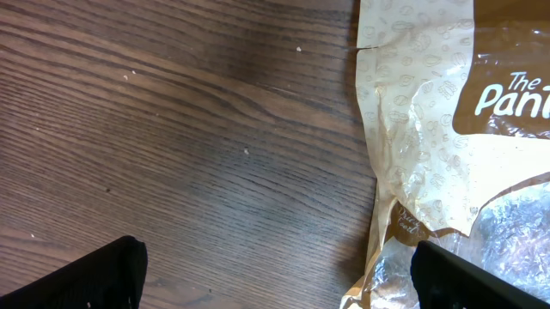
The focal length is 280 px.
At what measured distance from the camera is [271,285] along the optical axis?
0.655 feet

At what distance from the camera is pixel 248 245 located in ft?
0.620

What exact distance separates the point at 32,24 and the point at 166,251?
0.529 ft

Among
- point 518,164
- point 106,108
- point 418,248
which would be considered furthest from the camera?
point 106,108

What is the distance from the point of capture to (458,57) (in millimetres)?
109

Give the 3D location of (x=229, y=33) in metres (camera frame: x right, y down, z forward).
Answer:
(-0.023, -0.062, 0.141)

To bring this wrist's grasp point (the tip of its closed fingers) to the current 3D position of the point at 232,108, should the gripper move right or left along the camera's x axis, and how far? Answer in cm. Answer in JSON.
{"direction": "left", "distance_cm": 2.3}

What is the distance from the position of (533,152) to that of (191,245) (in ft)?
0.647

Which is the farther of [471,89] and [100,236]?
[100,236]

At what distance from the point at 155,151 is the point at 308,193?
9.7cm

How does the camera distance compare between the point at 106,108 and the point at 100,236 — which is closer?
the point at 106,108

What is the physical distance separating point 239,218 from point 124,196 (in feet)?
0.266

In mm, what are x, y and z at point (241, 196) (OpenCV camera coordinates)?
(-21, 26, 175)

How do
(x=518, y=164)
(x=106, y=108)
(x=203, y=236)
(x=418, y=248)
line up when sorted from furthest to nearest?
(x=203, y=236) > (x=106, y=108) > (x=518, y=164) > (x=418, y=248)

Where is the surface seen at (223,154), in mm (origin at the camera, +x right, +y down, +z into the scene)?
(-32, 0, 167)

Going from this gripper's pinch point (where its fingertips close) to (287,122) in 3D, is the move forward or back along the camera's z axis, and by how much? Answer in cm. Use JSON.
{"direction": "forward", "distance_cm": 5.9}

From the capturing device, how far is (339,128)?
15.1 cm

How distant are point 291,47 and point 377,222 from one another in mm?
108

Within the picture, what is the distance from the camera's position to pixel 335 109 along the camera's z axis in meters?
0.148

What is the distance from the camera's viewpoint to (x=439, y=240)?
0.131 m

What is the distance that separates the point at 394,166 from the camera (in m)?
0.127

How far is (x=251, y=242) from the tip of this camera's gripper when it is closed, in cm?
9.7

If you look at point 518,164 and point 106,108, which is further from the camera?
point 106,108

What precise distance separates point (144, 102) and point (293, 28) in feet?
0.308

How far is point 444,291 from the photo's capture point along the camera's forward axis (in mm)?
79

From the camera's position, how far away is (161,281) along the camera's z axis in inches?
8.45

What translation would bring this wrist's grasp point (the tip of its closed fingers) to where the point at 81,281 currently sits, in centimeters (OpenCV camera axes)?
(-4.7, -0.3, -2.8)
